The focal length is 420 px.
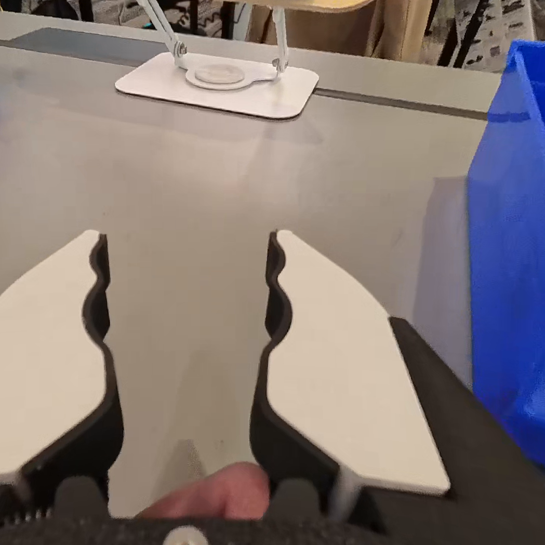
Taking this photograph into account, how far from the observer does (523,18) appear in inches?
79.56

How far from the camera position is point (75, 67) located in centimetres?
51.6

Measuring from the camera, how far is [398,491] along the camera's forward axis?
65mm

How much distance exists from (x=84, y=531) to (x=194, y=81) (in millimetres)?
521

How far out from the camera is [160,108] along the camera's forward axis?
0.443 meters

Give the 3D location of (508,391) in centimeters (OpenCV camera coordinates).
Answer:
(8.4, 4.4, 17.9)

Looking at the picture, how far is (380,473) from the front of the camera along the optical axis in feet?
0.220

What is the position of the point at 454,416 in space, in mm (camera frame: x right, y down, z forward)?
(29, 24, 78)

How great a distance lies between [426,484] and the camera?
0.219 feet

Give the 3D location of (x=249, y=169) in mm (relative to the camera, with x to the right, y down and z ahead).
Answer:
(-26, -92, 370)

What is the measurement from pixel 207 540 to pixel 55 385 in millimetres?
37

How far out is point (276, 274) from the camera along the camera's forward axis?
0.124 metres

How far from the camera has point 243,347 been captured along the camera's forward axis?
0.228 m

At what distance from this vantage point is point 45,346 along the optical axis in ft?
0.247
